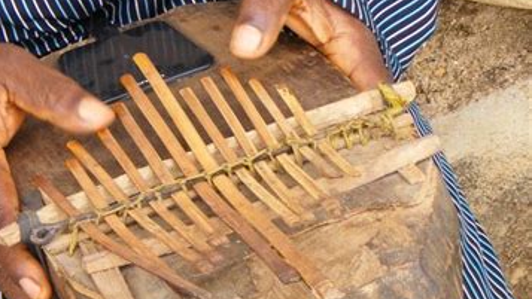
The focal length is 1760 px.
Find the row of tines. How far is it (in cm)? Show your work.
Pixel: (204, 179)
Edges: (38, 182), (356, 173)
Size in pixels = √((356 − 38)² + (182 − 173)²) = 318 px
Actual size ≈ 16.9 cm
Distance from the camera = focal length × actual size ÷ size in pixels = 1760 × 16.9 ÷ 318 = 93.5 cm
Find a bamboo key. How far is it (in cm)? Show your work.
Pixel: (228, 185)
Edges: (133, 57), (327, 298)
Size in pixels = √((327 − 133)² + (298 − 57)²) = 309 px
Actual size ≈ 16.1 cm
Distance from the camera = focal length × actual size ÷ size in pixels = 1760 × 16.1 ÷ 309 = 91.7 cm
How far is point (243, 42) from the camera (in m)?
0.980
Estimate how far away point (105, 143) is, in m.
0.967
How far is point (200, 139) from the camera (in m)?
0.952
